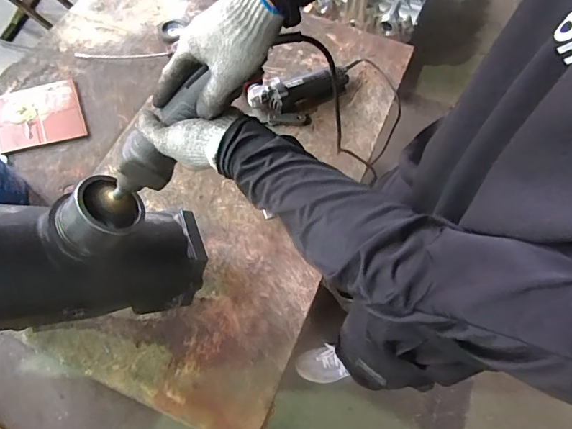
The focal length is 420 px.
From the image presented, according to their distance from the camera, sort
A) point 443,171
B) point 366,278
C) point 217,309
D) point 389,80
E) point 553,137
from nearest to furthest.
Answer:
point 553,137, point 366,278, point 443,171, point 217,309, point 389,80

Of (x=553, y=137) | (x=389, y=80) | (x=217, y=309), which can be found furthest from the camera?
(x=389, y=80)

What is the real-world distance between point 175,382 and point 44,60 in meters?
0.883

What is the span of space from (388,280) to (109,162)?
830mm

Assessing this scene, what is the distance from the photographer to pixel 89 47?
1127 mm

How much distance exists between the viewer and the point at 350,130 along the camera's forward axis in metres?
1.045

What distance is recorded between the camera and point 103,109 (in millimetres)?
1035

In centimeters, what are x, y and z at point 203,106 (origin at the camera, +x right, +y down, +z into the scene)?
(-8.4, -11.0, 42.8)

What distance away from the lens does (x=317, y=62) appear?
1.146 m

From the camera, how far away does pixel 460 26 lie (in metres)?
1.900

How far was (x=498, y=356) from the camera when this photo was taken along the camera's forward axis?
254 millimetres

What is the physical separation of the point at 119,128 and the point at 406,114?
1117mm

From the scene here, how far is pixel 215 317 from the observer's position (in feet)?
2.757

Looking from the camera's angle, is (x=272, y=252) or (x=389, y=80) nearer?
(x=272, y=252)

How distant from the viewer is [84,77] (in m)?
1.075

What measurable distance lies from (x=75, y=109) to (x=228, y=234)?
50.0cm

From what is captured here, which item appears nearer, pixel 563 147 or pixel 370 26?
pixel 563 147

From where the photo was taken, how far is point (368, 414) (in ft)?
4.063

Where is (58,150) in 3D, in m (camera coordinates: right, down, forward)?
(-0.530, -0.150, 0.975)

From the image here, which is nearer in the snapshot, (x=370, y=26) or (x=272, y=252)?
(x=272, y=252)

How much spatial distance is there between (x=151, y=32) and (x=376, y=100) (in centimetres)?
65.0

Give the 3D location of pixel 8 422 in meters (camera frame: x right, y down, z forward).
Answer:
(-0.772, 0.578, 1.166)

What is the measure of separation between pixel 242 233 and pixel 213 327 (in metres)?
0.207
